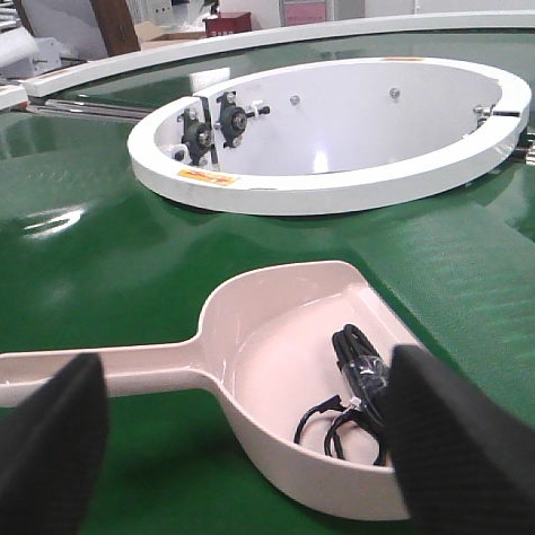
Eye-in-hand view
[request] In a straight line, how far is the dustpan near (295, 374) from the fingertips, in cm? Digits only.
[reply] 29.3
